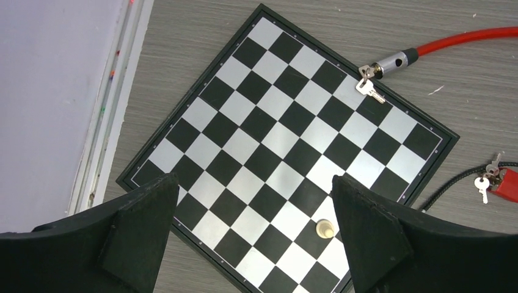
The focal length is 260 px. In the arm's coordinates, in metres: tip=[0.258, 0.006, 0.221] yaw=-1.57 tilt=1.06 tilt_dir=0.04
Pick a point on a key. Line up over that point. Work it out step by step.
Key: at (366, 85)
Where the gripper would land: (265, 188)
Offset right in the picture ≈ 0.129 m
Offset up in the picture ≈ 0.130 m
Picture right, in the arm's axes = (cos(yaw), sin(yaw)) = (cos(-1.57), sin(-1.57)) = (0.001, -1.000)
Picture up, in the arm's axes = (-sin(yaw), cos(yaw)) = (1.000, 0.001)
Move = offset right × picture right + offset up × picture up = 0.129 × (0.001, -1.000) + 0.130 × (1.000, 0.001) = (0.130, -0.129) m
Goal = tip + move = (0.258, 0.006) + (0.130, -0.129) = (0.388, -0.123) m
Distance to move = √(0.130² + (-0.129)²) = 0.183 m
Lined up to begin with (within 0.02 m)? 0.183 ≥ 0.02, so no
